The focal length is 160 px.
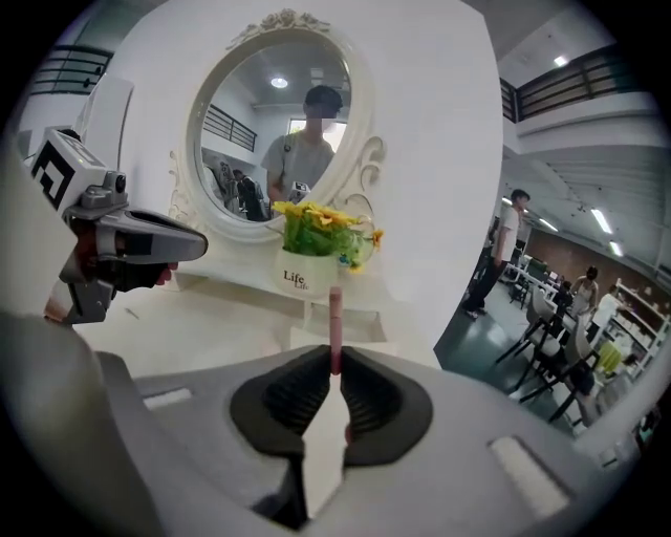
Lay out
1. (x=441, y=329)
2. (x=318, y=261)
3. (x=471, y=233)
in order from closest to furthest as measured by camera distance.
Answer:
(x=318, y=261) → (x=471, y=233) → (x=441, y=329)

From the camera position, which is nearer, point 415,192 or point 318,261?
point 318,261

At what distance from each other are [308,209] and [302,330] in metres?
0.191

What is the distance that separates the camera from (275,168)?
1.133ft

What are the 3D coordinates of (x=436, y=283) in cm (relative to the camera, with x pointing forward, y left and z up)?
(42.2, -29.3, -4.3)

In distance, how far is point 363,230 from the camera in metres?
0.354

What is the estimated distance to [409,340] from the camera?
12.33 inches

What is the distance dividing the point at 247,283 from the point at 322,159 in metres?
0.328

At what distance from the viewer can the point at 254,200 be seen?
0.375m

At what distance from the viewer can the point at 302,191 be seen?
1.185 ft

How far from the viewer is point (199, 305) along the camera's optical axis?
31.9 cm

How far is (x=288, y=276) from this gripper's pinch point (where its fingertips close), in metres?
0.182

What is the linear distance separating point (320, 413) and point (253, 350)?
0.160m

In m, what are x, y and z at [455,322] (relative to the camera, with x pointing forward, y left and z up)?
(1.678, -1.498, -0.678)

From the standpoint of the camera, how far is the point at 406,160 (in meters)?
0.293

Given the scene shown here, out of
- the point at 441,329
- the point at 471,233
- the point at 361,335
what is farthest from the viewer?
the point at 441,329

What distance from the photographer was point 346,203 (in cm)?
33.2

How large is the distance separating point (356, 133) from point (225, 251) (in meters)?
0.449

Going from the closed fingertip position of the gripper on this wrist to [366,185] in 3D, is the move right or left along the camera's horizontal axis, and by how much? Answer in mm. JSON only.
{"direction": "right", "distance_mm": 69}

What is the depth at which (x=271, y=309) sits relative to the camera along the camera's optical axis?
36.4cm

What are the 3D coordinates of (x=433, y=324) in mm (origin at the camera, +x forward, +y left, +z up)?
(489, -337, -195)

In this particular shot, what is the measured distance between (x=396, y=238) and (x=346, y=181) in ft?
0.576

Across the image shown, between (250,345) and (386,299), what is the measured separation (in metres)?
0.283

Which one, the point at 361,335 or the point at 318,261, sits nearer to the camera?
the point at 318,261

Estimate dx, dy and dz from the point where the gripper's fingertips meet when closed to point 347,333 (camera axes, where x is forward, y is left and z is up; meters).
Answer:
(0.217, -0.028, -0.084)

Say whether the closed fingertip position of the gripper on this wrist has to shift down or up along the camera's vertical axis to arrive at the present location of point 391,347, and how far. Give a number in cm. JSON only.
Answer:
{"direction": "down", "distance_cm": 7.3}

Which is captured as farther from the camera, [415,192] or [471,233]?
[471,233]
